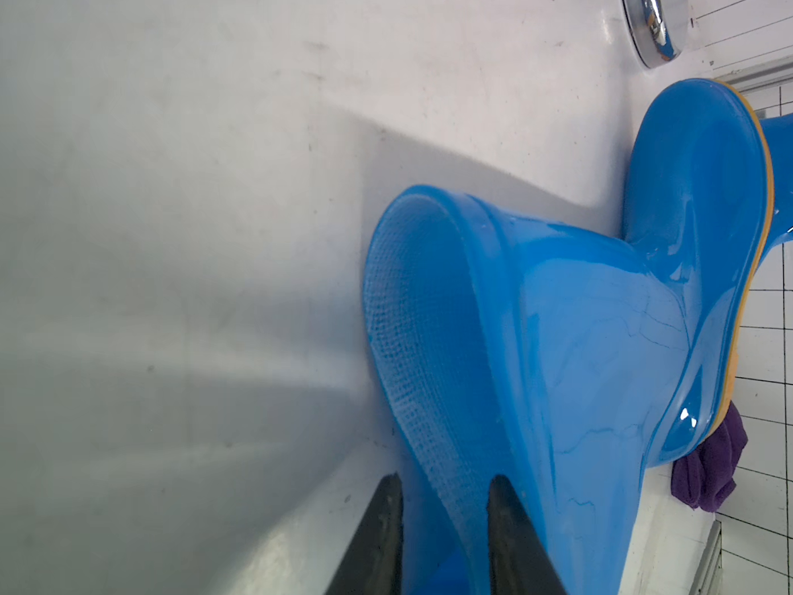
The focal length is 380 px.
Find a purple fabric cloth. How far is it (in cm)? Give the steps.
Pixel: (704, 483)
Endpoints: (682, 501), (745, 433)
Size in the image = √((745 − 682)² + (501 − 433)²) = 93 px
Physical size ≈ 9.8 cm
Depth = focal length × physical size / size in the image = 380 × 9.8 / 93 = 40.0 cm
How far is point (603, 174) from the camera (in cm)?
25.9
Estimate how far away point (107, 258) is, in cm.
6.7
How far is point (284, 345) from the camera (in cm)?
9.2
